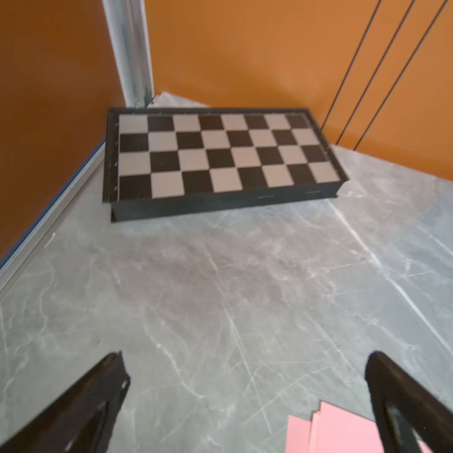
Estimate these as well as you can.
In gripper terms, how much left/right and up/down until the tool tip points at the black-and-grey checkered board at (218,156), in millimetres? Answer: 39 to the left, 9 up
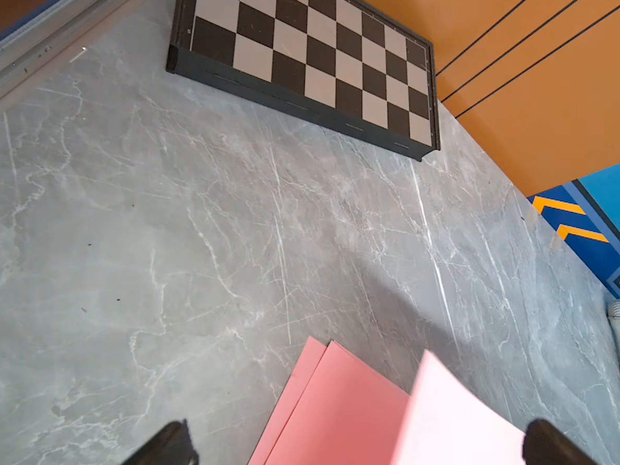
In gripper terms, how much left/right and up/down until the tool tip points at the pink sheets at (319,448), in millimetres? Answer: 37 to the left, 219 down
